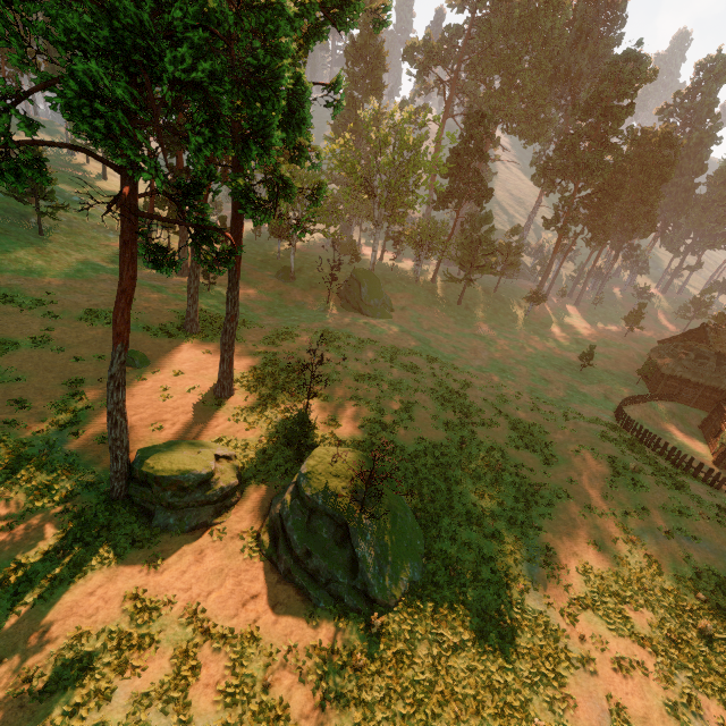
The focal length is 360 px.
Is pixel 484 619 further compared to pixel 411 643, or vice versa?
pixel 484 619

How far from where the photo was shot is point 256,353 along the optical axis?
3225cm

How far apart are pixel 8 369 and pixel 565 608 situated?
33.0m

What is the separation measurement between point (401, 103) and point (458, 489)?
68.5 meters

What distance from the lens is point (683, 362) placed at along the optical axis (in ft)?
136

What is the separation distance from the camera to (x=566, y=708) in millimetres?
13250

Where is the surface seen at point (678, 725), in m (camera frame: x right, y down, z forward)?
(11.34, 13.01, 13.03)

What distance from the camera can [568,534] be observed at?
20.8 m

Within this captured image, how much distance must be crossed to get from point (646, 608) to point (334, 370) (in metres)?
24.4

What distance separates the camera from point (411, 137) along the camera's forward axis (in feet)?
136

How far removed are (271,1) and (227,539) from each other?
1894 centimetres

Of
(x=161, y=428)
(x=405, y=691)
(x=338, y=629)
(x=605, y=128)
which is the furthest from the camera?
(x=605, y=128)

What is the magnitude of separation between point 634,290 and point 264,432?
3217 inches

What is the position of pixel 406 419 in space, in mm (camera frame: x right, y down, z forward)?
(3344, 4300, 27797)

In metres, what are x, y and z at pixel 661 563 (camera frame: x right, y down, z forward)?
(16.24, 10.88, 19.72)

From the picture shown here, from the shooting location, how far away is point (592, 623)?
16.1 metres

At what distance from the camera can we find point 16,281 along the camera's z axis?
2995 centimetres

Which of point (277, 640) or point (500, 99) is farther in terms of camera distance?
point (500, 99)

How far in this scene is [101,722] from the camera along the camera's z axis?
1020 centimetres

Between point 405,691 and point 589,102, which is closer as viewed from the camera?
point 405,691

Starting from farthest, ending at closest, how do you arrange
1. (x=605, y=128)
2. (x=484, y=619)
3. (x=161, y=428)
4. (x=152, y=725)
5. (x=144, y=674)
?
1. (x=605, y=128)
2. (x=161, y=428)
3. (x=484, y=619)
4. (x=144, y=674)
5. (x=152, y=725)

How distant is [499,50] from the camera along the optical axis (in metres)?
60.8

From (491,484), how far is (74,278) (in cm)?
3973
